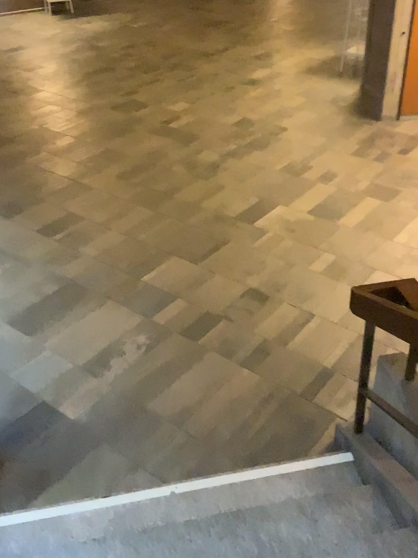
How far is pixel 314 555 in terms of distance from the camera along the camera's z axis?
2357 mm

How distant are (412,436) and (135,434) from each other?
1.44 metres

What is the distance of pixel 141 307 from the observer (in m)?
4.33

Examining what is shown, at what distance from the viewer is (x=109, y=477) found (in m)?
3.12

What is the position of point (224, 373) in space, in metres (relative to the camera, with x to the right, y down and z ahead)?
(0.10, 0.58, 3.78)

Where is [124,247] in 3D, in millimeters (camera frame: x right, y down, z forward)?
(-691, -262, 5011)

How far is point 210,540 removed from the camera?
2.54 metres

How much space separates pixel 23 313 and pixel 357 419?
2433 mm

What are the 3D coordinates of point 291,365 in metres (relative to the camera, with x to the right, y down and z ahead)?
(0.51, 0.53, 3.82)

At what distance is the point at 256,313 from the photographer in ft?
13.9

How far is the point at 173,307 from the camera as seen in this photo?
4.32 meters

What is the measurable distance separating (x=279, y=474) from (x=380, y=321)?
99cm

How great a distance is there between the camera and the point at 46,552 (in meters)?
2.58

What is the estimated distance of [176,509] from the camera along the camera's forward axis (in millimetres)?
2840

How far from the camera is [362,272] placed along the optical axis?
4577 millimetres

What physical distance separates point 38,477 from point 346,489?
1521 mm
